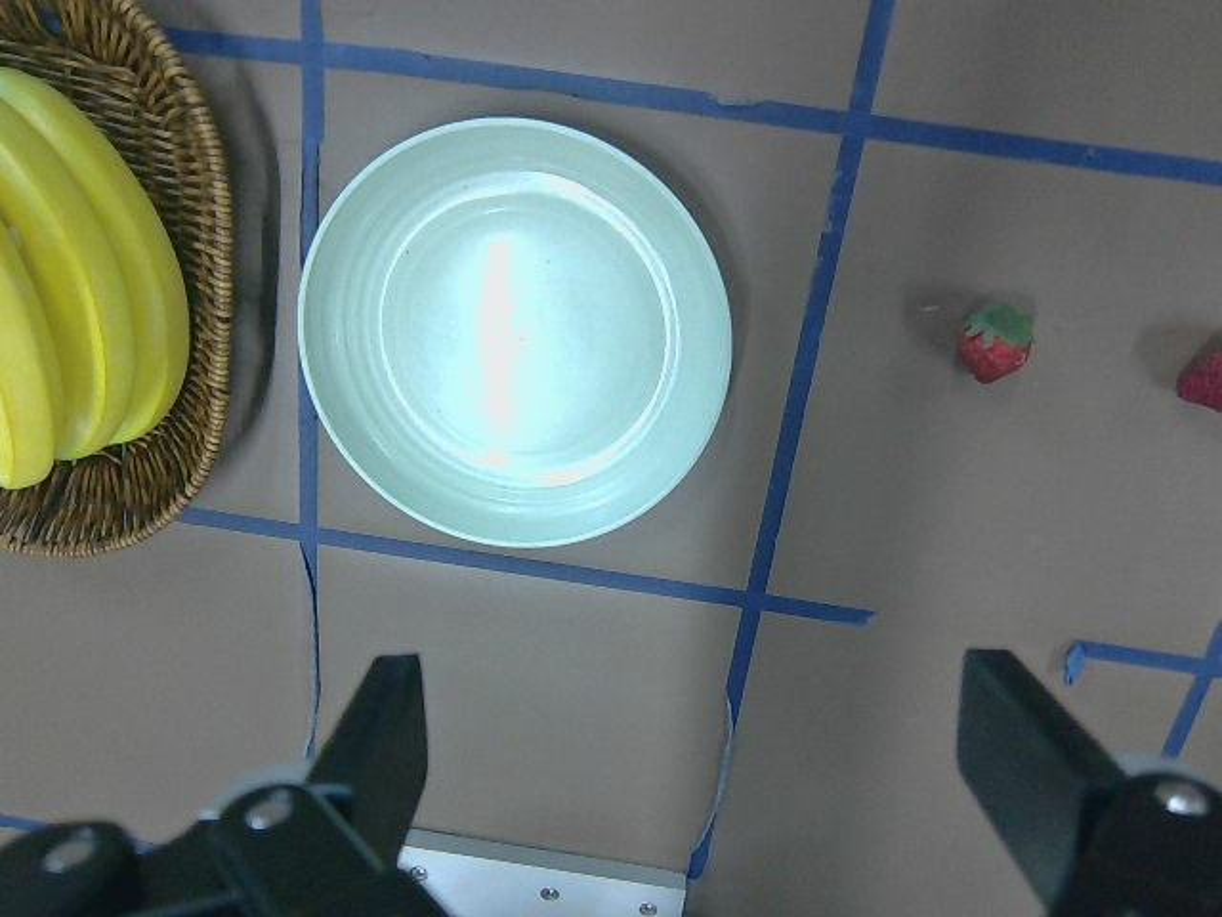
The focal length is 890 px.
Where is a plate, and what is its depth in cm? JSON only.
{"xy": [516, 310], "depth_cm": 41.2}
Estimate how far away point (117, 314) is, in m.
0.364
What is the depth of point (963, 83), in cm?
37.1
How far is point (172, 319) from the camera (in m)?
0.396
